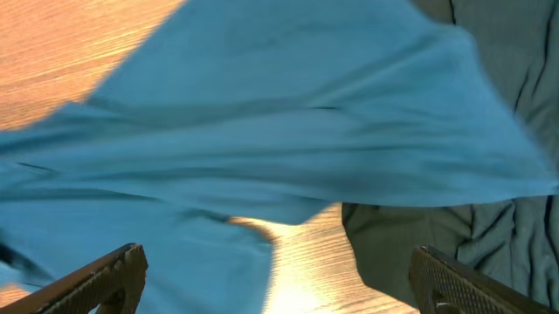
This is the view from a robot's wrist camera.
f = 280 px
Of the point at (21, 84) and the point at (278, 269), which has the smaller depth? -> The point at (278, 269)
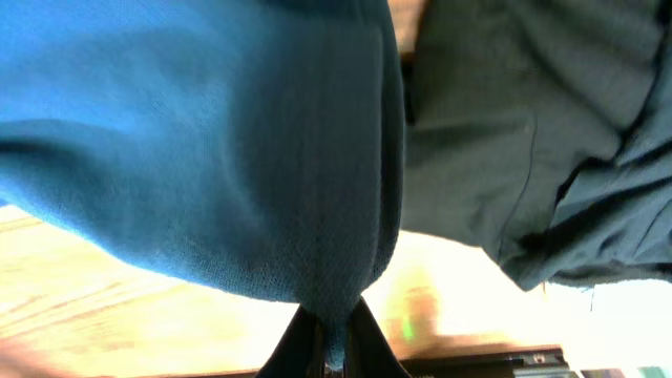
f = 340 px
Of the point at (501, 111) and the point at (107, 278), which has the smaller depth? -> The point at (501, 111)
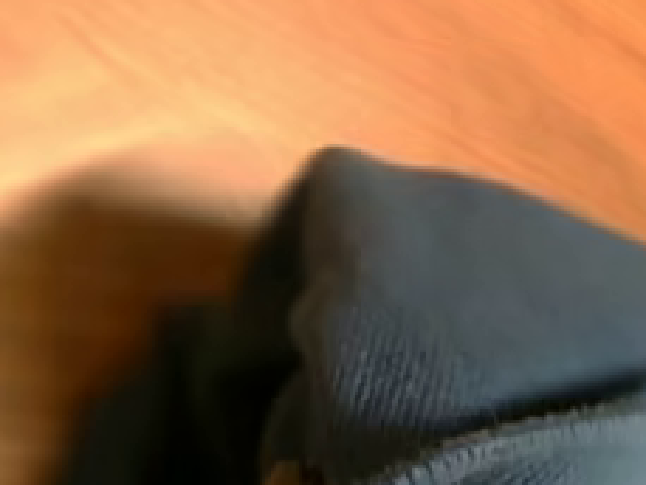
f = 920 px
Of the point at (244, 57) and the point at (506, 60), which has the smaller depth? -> The point at (244, 57)
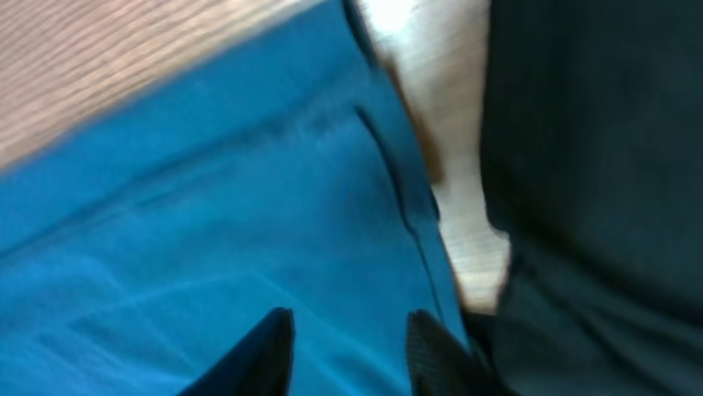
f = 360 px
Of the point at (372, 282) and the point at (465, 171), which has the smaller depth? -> The point at (465, 171)
